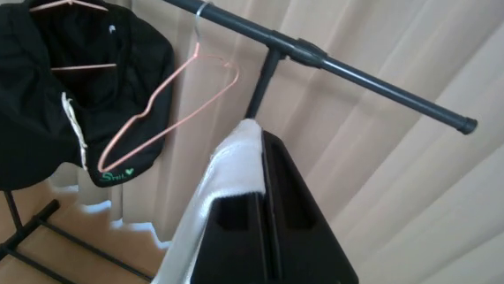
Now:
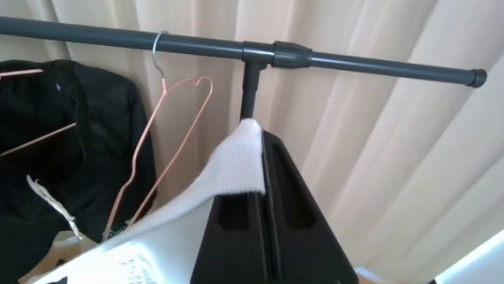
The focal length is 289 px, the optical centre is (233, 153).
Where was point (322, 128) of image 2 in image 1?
[331, 148]
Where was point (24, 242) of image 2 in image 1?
[39, 151]
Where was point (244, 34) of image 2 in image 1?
hidden
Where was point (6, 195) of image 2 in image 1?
[40, 102]
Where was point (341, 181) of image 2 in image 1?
[334, 207]
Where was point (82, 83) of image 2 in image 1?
[133, 33]
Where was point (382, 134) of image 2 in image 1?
[386, 172]
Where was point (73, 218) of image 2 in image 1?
[86, 146]
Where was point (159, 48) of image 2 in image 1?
[203, 15]
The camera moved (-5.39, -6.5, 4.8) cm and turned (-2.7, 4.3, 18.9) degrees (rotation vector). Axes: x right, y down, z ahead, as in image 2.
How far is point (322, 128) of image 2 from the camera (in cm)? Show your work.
Match in image 1: (331, 148)
Lens distortion: small
With the camera's turn undone = (331, 148) rotated by (2.7, -4.3, -18.9) degrees = (299, 107)
Disparity in x = 299 - 322 = -23 px
Pixels from centre = 299 - 233 = 66 px
Depth = (focal length × move right - pixels from centre × move ahead) / disparity = (289 × (-5.39) - 66 × 4.8) / (-23) = (-1557.71 - 316.8) / (-23) = -1874.51 / (-23) = 81.5 cm
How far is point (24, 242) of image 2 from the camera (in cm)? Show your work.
Match in image 1: (39, 151)
Lens distortion: small
With the camera's turn undone = (39, 151) rotated by (2.7, -4.3, -18.9) degrees = (15, 207)
Disparity in y = 207 - 242 = -35 px
Pixels from centre = 207 - 153 = 54 px
Depth = (focal length × move down - pixels from centre × move ahead) / disparity = (289 × (-6.5) - 54 × 4.8) / (-35) = (-1878.5 - 259.2) / (-35) = -2137.7 / (-35) = 61.1 cm
